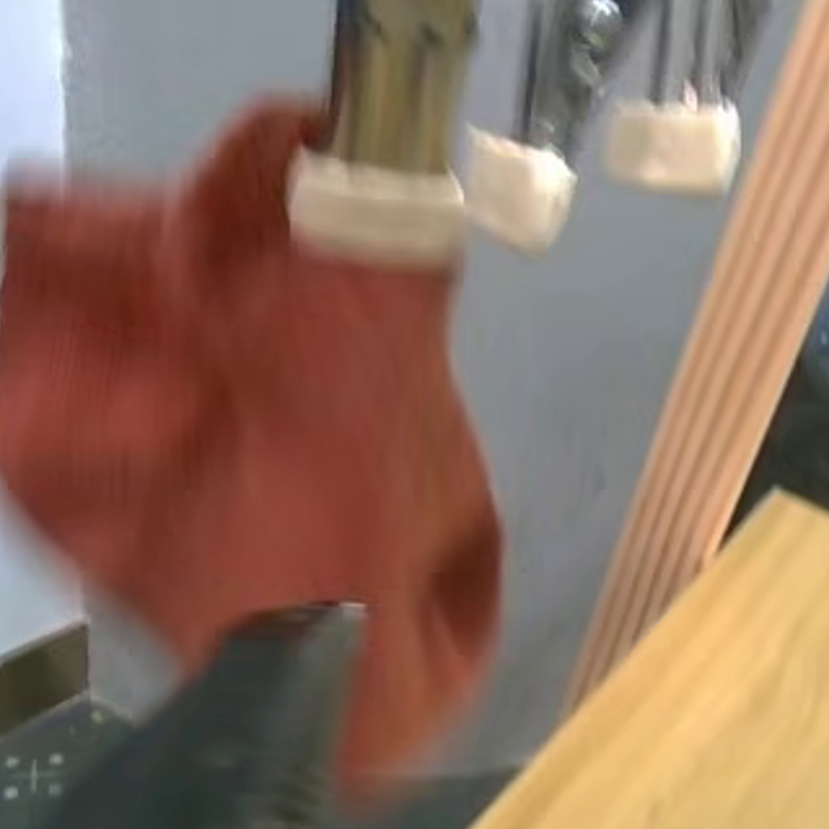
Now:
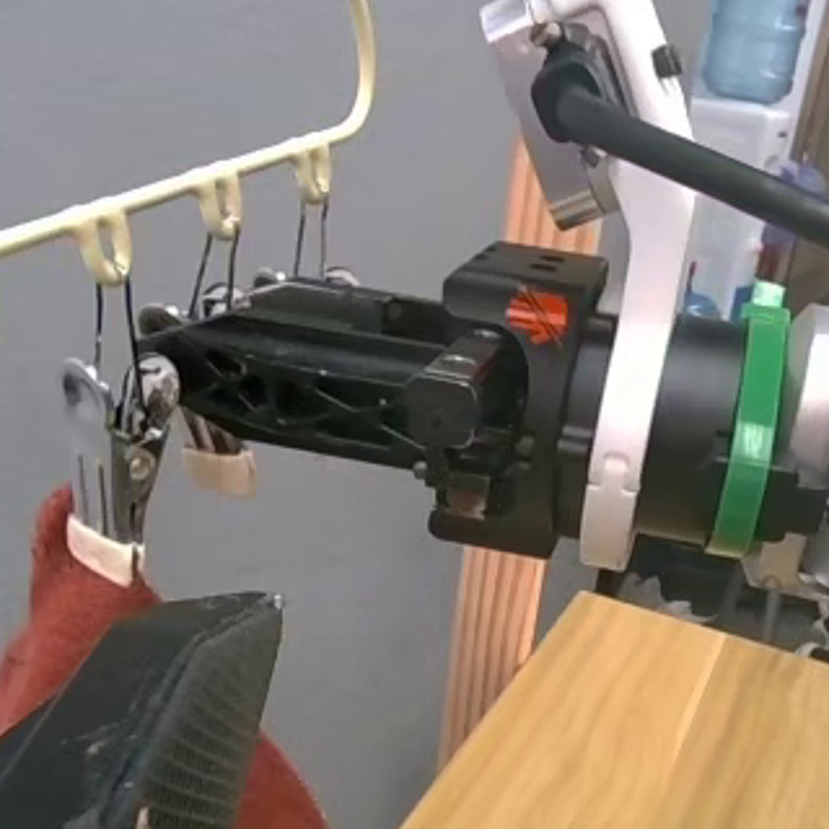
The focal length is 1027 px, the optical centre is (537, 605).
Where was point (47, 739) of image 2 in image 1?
on the gripper
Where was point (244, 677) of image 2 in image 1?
on the gripper
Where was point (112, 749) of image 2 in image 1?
on the gripper
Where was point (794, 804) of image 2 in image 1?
out of view
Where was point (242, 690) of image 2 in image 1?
on the gripper
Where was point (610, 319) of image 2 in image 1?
out of view
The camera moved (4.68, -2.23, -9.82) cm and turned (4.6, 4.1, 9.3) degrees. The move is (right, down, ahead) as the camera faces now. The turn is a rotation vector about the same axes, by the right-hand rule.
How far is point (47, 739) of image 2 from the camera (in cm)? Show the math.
Same point in image 1: it moves with the camera, so can't triangulate
Estimated depth ≈ 6.9 cm
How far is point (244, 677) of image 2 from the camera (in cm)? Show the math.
Same point in image 1: it moves with the camera, so can't triangulate
Estimated depth ≈ 9.0 cm
